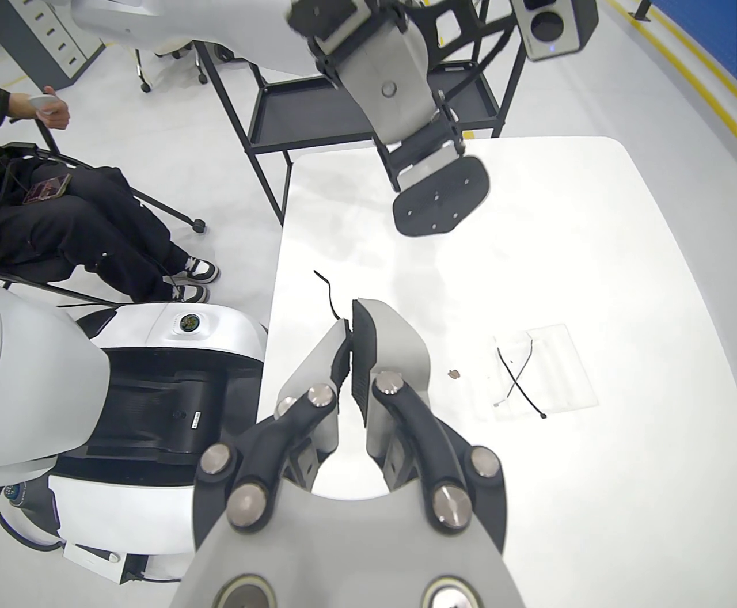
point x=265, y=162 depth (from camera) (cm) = 123.2
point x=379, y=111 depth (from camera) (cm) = 16.2
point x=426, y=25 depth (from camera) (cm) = 18.2
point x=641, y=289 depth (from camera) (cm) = 35.9
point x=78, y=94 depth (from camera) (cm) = 173.7
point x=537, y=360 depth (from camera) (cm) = 33.5
